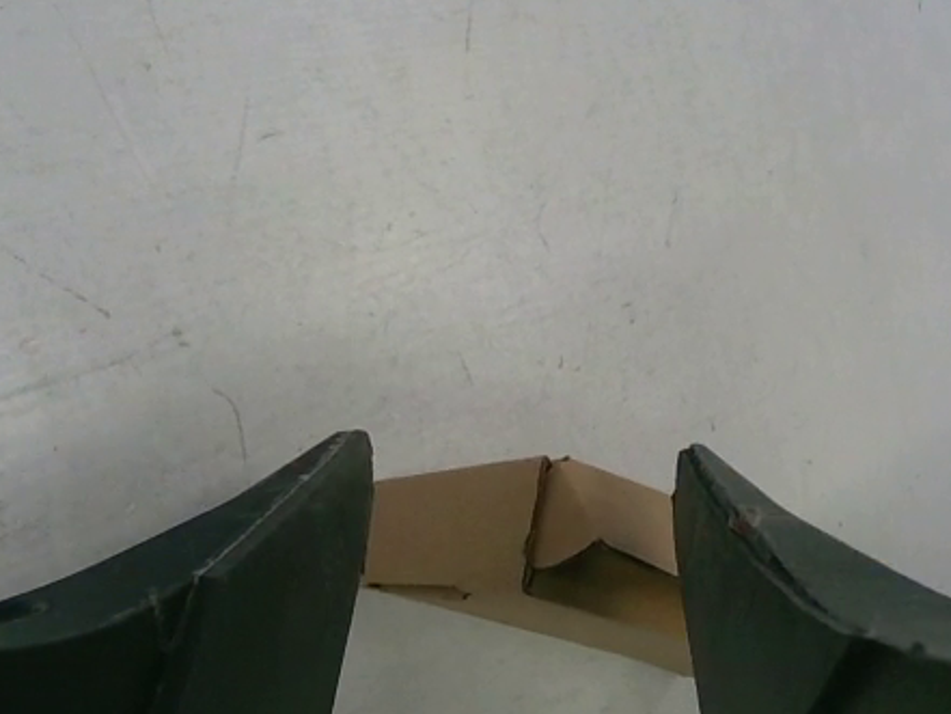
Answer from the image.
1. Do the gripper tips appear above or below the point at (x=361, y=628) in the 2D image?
above
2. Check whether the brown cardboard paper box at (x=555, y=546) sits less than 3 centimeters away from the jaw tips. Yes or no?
yes
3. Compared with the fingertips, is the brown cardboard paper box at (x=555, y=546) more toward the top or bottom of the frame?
bottom
